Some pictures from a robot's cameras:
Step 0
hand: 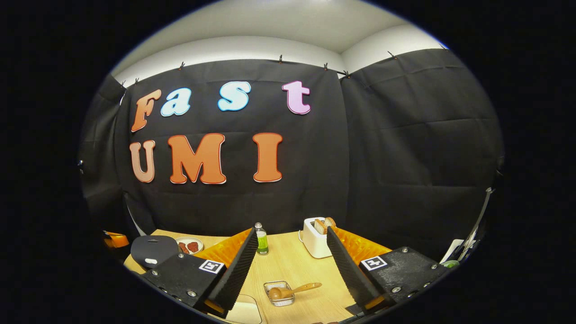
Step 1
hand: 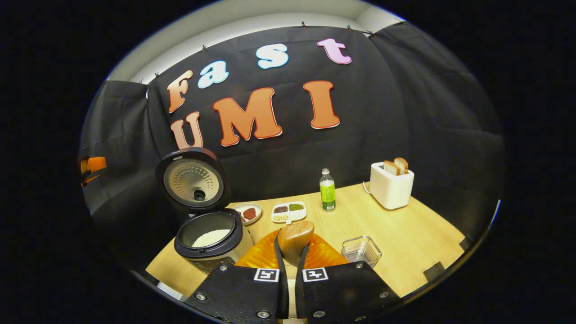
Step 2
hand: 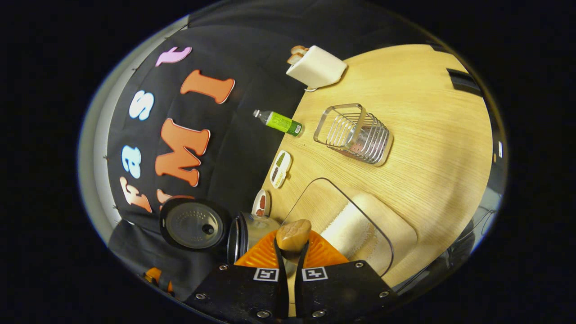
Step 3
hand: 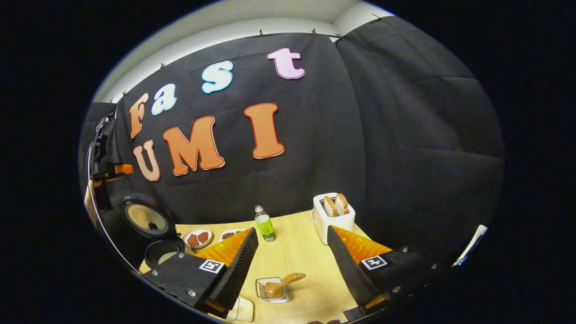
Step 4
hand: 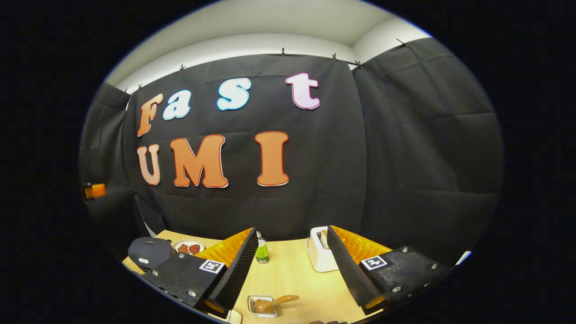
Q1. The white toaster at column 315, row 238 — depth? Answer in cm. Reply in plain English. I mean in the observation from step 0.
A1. The distance from the camera to the white toaster at column 315, row 238 is 50.6 cm.

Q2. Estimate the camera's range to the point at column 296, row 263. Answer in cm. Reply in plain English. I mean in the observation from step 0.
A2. The image puts the point at column 296, row 263 at a depth of 49.0 cm.

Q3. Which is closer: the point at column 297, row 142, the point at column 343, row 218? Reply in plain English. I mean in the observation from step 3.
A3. Depth-wise, of the point at column 297, row 142 and the point at column 343, row 218, the nearer is the point at column 343, row 218.

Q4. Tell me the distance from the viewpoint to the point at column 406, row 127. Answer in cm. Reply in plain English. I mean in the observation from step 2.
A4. The point at column 406, row 127 has a depth from the camera of 17.7 cm.

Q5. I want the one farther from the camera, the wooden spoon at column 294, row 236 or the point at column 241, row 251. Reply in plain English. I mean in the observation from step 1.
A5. Of the two, the wooden spoon at column 294, row 236 and the point at column 241, row 251, the farther is the point at column 241, row 251.

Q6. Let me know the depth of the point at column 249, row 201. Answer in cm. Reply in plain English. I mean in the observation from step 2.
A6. Relative to the camera, the point at column 249, row 201 sits at a depth of 87.6 cm.

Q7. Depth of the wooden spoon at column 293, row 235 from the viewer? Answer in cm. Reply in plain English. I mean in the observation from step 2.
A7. The wooden spoon at column 293, row 235 appears at a camera distance of 10.3 cm.

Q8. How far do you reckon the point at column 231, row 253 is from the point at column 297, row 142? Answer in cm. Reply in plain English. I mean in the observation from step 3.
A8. As the crow flies, the point at column 231, row 253 to the point at column 297, row 142 is 68.8 cm.

